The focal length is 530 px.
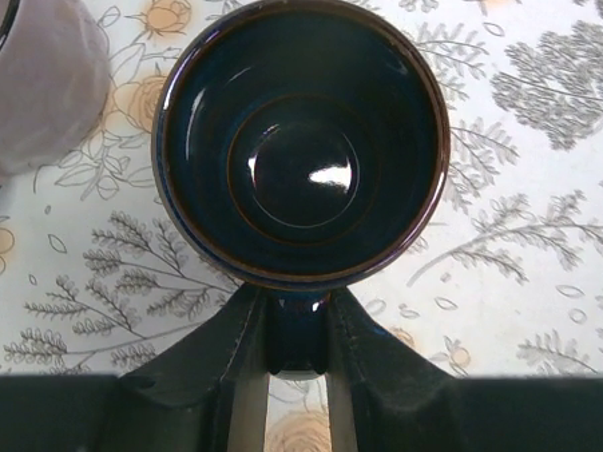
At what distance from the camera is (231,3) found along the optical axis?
0.742ft

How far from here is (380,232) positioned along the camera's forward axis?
128 mm

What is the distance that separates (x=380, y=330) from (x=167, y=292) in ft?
0.452

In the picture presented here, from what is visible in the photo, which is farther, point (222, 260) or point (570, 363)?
point (570, 363)

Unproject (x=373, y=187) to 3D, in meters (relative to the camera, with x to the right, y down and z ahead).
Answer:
(0.020, -0.010, 0.144)

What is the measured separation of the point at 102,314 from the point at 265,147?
117mm

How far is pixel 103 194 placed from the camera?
0.719ft

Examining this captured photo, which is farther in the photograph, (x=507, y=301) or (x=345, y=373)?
(x=507, y=301)

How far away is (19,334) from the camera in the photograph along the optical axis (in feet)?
0.704

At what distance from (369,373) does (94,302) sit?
0.168m

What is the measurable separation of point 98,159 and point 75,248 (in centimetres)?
3.8

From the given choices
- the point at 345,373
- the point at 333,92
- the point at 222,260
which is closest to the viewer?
the point at 345,373

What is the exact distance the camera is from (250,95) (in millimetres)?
134

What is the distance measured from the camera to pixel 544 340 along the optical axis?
0.739ft

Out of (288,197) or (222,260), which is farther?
(288,197)

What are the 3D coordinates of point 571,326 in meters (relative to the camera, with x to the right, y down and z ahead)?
(0.117, 0.044, 0.226)

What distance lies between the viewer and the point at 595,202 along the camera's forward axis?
23.0 cm

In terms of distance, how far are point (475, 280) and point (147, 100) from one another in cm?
16.0

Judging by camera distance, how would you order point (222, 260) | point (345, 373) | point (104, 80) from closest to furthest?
point (345, 373), point (222, 260), point (104, 80)

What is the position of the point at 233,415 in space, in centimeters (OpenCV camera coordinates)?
(-0.8, 2.3, 6.5)

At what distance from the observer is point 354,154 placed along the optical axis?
146 mm

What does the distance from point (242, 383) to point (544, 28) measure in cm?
22.6

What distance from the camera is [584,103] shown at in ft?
0.760
